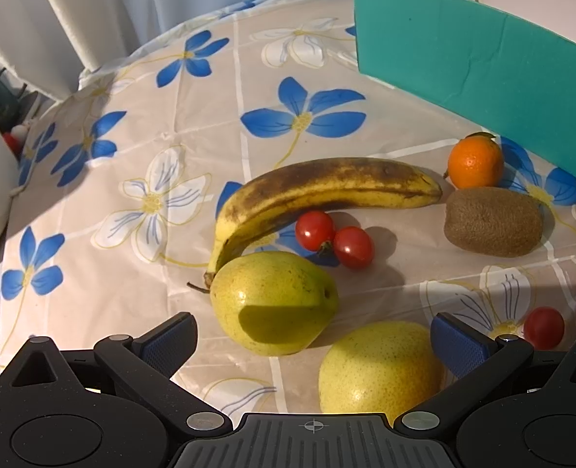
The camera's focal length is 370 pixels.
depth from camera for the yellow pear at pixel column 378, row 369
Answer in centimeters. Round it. 16 centimeters.
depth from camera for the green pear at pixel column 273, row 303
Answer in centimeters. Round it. 18 centimeters.
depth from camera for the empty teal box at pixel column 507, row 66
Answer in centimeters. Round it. 21 centimeters.
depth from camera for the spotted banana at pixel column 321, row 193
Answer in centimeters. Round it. 24 centimeters.
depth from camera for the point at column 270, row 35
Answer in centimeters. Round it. 39 centimeters.
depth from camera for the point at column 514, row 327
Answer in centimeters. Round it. 19 centimeters.
